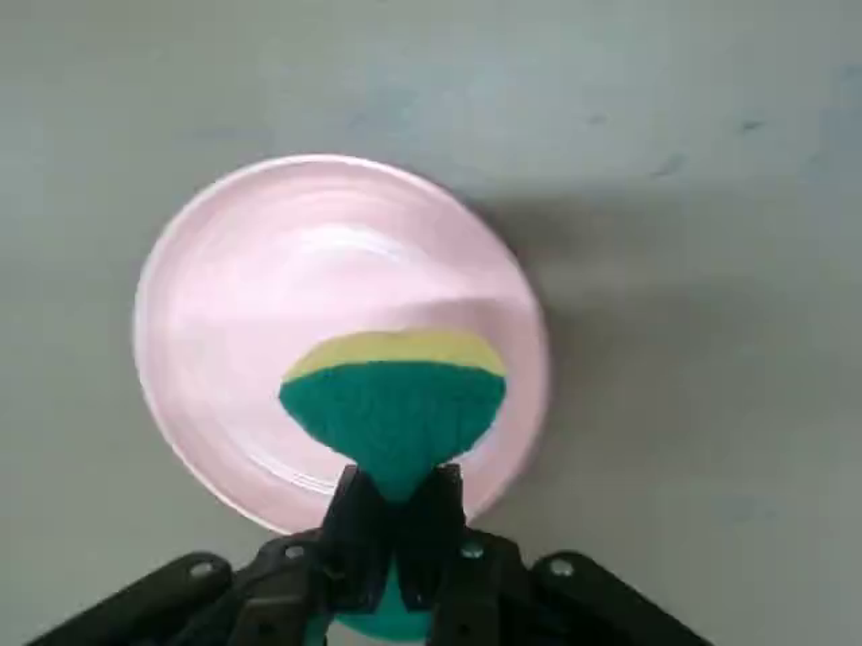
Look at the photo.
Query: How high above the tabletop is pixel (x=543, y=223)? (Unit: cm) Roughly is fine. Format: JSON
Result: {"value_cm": 0}
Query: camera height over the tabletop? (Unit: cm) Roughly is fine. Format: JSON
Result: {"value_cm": 25}
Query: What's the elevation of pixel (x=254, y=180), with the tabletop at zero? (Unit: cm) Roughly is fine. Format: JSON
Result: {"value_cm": 2}
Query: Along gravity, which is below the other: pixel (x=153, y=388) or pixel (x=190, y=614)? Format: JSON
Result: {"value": "pixel (x=153, y=388)"}
